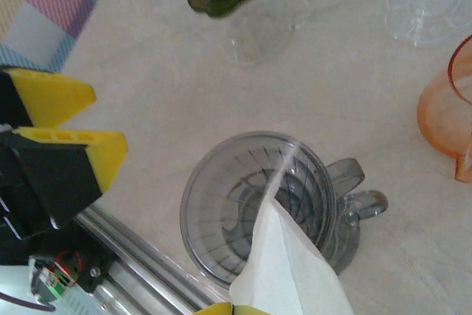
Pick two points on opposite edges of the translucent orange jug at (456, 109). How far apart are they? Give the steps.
True size ~ 10.6 cm
Endpoints: (456, 48), (456, 180)
Size in the image = 180 - 48 = 132 px
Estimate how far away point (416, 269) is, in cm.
31.0
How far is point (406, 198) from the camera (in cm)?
32.6
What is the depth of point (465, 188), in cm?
30.6
